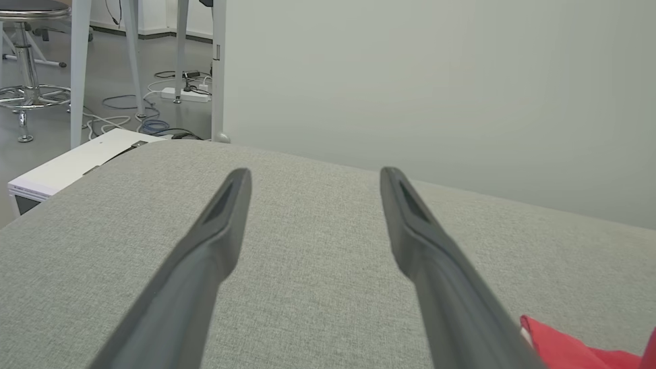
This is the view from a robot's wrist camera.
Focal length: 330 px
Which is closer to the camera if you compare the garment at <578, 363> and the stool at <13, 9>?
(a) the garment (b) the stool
a
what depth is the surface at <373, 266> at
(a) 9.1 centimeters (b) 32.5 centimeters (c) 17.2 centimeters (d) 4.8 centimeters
b
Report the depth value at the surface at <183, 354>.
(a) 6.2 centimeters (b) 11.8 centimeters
a
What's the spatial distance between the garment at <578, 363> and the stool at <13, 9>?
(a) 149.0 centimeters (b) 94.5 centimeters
a
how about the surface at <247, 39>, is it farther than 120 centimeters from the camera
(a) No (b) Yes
a
